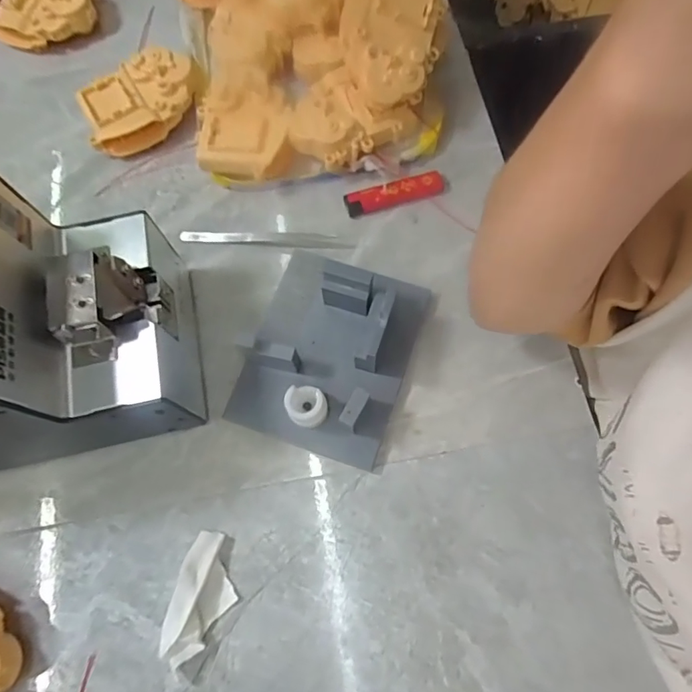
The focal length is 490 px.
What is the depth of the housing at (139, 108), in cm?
42.1
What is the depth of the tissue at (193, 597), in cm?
30.2
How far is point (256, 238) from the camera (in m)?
0.39
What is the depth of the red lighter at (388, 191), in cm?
39.6
